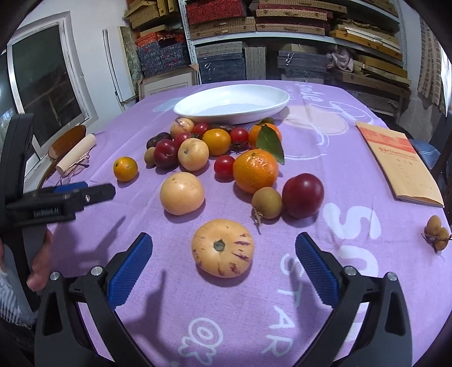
### In the photo, is the pale yellow fruit seen at 182,193 right or left of the small brown fruit seen at 267,202?
Left

### Is the pale yellow fruit seen at 182,193 narrow enough to fit between the fingers when they open to 0.02 m? Answer yes or no.
No

### Quick one: the small brown fruit seen at 267,202 wider than 0.06 m? Answer yes or no.
No

### Compared with the white oval plate seen at 232,102, which side is the dark red plum on in the image, left or right?
Right

### Down or up in the picture: which way must the white oval plate seen at 232,102 go to end up at the pale yellow fruit seen at 182,193?
Down

### If the robot picked up the striped pale melon-like fruit seen at 223,248, which horizontal direction would it need to carry it to reach the dark red plum?
Right

